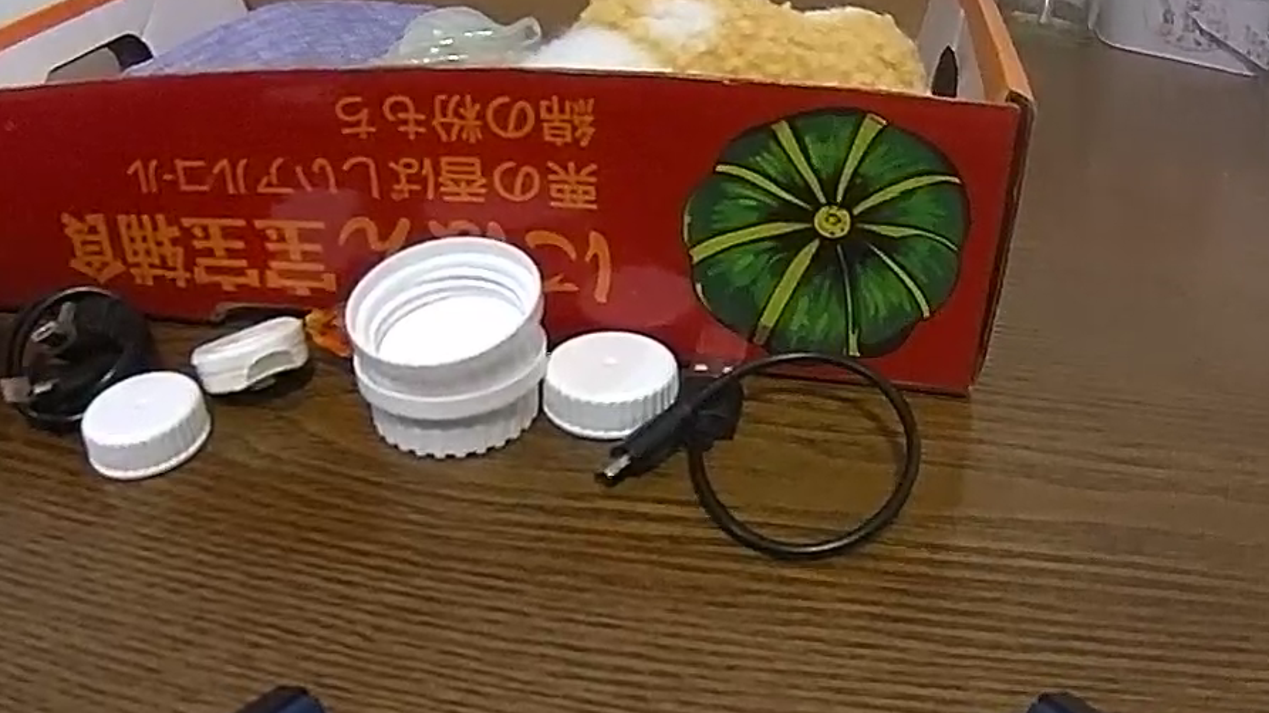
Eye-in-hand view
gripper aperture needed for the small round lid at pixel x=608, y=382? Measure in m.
0.028
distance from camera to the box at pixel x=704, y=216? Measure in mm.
224
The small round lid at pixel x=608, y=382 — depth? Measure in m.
0.228
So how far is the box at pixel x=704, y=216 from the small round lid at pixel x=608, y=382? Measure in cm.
4.1
